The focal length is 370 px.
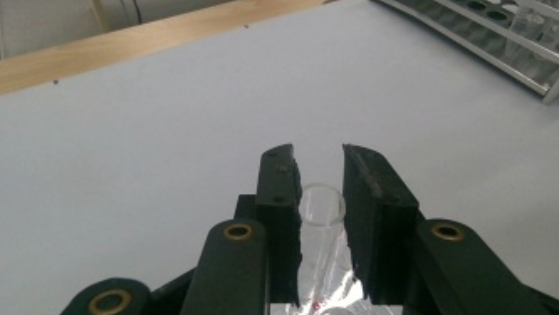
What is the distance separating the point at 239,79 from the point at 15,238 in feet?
0.70

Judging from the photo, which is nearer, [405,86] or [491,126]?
[491,126]

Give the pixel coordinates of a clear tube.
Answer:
[321, 222]

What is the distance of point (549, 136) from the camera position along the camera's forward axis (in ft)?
0.98

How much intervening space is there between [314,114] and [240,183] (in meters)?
0.10

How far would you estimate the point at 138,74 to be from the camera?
1.141 feet

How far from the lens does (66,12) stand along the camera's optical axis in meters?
1.88

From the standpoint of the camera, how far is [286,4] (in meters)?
0.49

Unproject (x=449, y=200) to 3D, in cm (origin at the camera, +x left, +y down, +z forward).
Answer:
(-11.9, 3.0, 25.4)

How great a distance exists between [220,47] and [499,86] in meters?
0.27

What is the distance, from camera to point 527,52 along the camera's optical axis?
0.33 meters

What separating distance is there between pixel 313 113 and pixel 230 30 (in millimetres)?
158

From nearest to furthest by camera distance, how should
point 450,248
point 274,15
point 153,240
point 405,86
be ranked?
point 450,248
point 153,240
point 405,86
point 274,15

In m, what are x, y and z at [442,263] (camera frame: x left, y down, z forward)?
(-0.029, 0.019, 0.063)

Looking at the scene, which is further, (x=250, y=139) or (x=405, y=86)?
(x=405, y=86)

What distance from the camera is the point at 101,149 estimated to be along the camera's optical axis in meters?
0.28

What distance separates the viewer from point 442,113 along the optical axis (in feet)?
1.04

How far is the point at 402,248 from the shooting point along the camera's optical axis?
0.08 meters
